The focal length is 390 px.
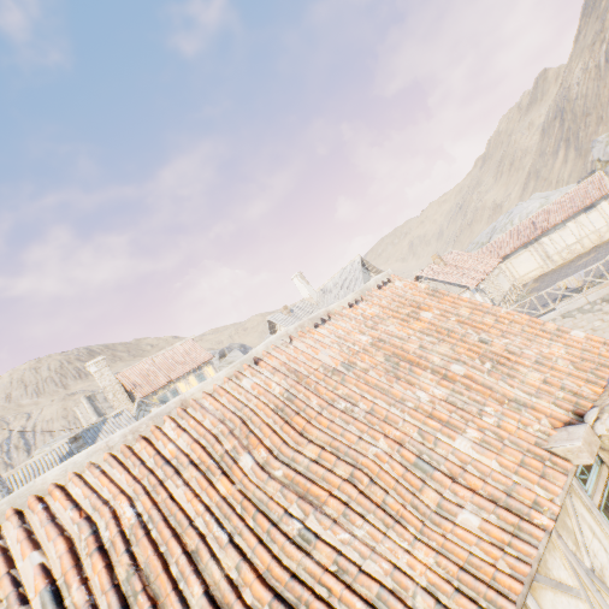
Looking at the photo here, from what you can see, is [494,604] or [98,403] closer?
[494,604]

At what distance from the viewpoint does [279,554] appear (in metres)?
3.54

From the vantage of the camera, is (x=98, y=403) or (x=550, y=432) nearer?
(x=550, y=432)

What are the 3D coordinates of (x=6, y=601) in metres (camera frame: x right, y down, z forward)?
(-2.50, 2.52, 3.48)

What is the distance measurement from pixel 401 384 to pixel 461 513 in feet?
6.17

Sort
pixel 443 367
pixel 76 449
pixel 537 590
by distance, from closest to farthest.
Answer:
pixel 537 590, pixel 443 367, pixel 76 449

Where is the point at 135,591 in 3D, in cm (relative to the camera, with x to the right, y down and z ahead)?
(-142, 244, 339)

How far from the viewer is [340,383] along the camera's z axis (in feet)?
17.7

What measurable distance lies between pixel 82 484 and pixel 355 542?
118 inches

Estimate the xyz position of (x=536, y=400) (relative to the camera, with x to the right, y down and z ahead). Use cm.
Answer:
(304, 125, 479)

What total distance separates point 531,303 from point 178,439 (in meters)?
25.4

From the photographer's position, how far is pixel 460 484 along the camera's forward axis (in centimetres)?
385

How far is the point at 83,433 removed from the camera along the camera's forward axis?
22.2m

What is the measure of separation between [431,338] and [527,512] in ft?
9.51

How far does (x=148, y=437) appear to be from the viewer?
4.98 meters

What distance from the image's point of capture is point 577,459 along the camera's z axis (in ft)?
12.8

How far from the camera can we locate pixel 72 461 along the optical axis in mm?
4606

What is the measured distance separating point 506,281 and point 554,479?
28.4m

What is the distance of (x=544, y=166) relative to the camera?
7483 centimetres

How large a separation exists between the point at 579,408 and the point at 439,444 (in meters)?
1.88

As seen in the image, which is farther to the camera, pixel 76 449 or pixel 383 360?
pixel 76 449

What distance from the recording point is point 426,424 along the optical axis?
4605 mm

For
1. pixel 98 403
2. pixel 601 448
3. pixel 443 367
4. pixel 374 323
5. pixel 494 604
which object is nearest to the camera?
pixel 494 604
